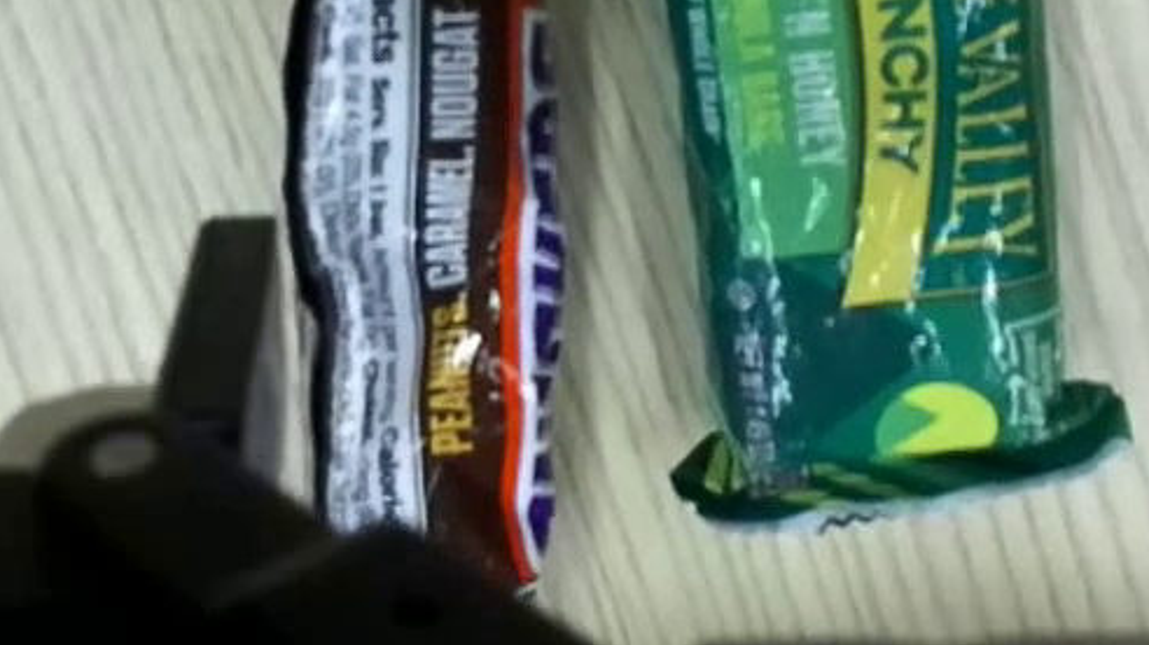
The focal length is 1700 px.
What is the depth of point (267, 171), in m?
0.228
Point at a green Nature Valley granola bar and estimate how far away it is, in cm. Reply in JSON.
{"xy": [865, 36], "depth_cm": 19.2}
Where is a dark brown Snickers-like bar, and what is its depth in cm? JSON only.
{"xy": [416, 176], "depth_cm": 20.2}
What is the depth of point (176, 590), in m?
0.098
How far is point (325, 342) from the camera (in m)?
0.206
